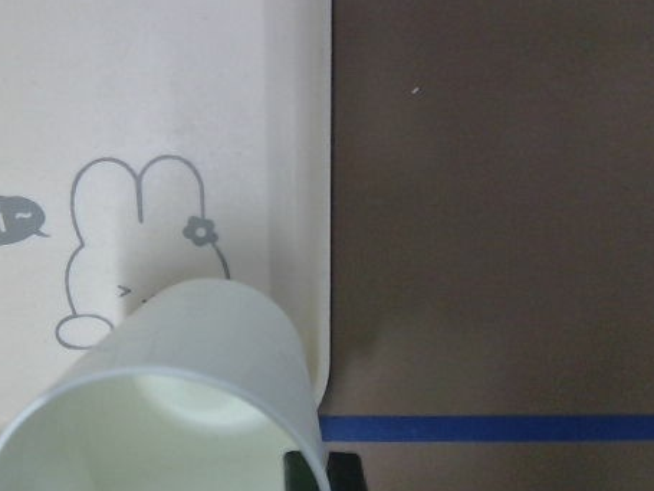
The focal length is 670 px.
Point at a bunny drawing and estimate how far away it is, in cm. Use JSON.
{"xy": [147, 235], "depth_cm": 21.2}
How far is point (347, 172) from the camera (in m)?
0.209
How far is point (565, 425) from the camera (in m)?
0.231
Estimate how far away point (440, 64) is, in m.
0.201
